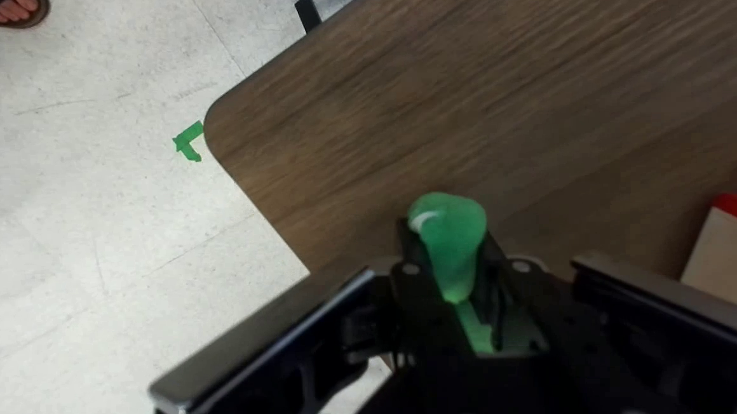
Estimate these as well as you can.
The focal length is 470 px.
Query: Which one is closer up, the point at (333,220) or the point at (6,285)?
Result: point at (333,220)
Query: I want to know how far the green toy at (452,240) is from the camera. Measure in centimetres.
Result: 14.9
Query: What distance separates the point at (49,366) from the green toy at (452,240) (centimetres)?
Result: 129.7
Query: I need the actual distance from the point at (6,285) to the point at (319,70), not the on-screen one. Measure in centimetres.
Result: 118.5
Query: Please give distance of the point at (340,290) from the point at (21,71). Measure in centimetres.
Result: 99.3
